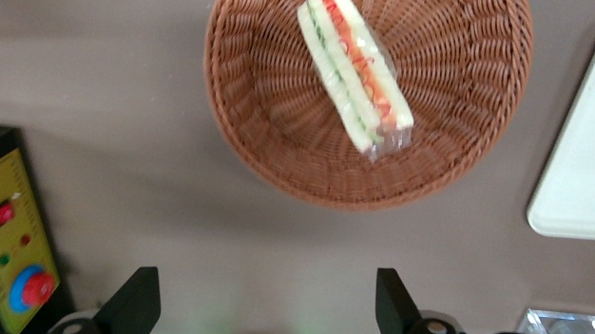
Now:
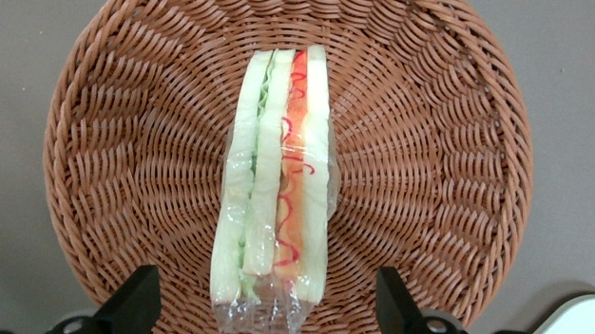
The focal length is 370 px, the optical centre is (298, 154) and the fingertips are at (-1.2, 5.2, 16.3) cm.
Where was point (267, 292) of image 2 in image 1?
[384, 133]
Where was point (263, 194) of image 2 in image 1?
[354, 88]
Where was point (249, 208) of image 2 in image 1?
[352, 99]
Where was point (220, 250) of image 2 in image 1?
[350, 126]
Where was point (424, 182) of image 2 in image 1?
[457, 49]
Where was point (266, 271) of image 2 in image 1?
[378, 124]
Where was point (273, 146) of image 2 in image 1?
[344, 60]
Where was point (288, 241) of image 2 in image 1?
[381, 104]
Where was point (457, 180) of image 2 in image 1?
[481, 42]
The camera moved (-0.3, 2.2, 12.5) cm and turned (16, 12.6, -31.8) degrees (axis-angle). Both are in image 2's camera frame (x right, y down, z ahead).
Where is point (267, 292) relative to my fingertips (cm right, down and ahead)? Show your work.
In image 1: (384, 133)
Lens distortion: small
Corrected for the turn = (384, 133) rotated by (-16, -12.6, 31.8) degrees = (276, 259)
Shift in y = 259 - 292 = -33 px
Pixels from centre = 259 - 154 = 105 px
Depth = (focal length * move down - pixels from centre * move ahead) / shift = (370 * 2.2 - 105 * 12.5) / (-33) = (814 - 1312.5) / (-33) = -498.5 / (-33) = 15.1 cm
Right of the camera = (x - centre x) * depth / focal length = (267 - 298) * 15.1 / 370 = -1.3 cm
Down from the camera = (y - centre y) * depth / focal length = (292 - 154) * 15.1 / 370 = 5.6 cm
From the fingertips = (right, down, depth) - fingertips = (-1.3, 5.6, 15.1) - (-1.2, 5.2, 16.3) = (-0.1, 0.4, -1.2) cm
Would closing now pinch that exact spot? yes
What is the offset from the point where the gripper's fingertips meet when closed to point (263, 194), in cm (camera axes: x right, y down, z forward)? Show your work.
In image 1: (354, 88)
Lens distortion: small
Corrected for the turn = (354, 88) rotated by (-16, -12.6, 31.8) degrees = (274, 204)
Shift in x = 274 - 263 = 11 px
Pixels from centre = 274 - 298 = -24 px
Depth = (focal length * move right - pixels from centre * move ahead) / shift = (370 * (-0.3) - (-24) * 12.5) / 11 = (-111 - (-300)) / 11 = 189 / 11 = 17.2 cm
Right of the camera = (x - centre x) * depth / focal length = (263 - 298) * 17.2 / 370 = -1.6 cm
Down from the camera = (y - centre y) * depth / focal length = (194 - 154) * 17.2 / 370 = 1.9 cm
From the fingertips = (right, down, depth) - fingertips = (-1.6, 1.9, 17.2) - (-1.2, 5.2, 16.3) = (-0.4, -3.3, 0.9) cm
Would closing now pinch that exact spot? no
